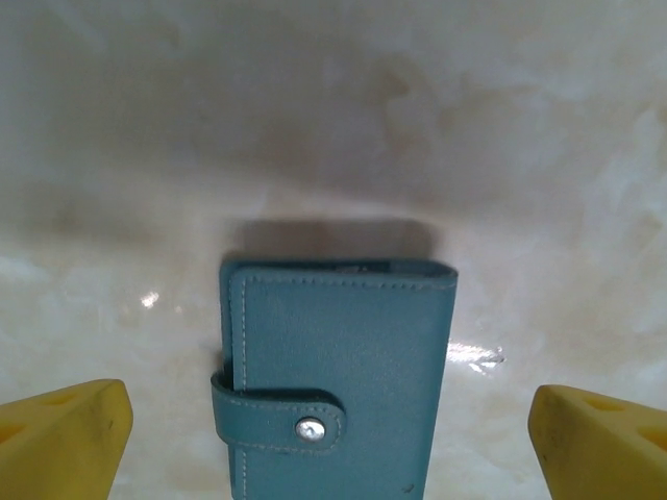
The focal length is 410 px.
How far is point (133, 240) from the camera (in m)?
0.133
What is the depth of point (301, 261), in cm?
13.9
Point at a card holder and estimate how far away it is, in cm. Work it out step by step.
Pixel: (327, 382)
Edges: (212, 379), (441, 379)
Apparent size = 441 - 212 = 229 px
Physical size ~ 7.7 cm
Distance from the camera = focal length * physical size / apparent size = 410 * 7.7 / 229 = 13.8 cm
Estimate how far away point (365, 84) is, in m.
0.125
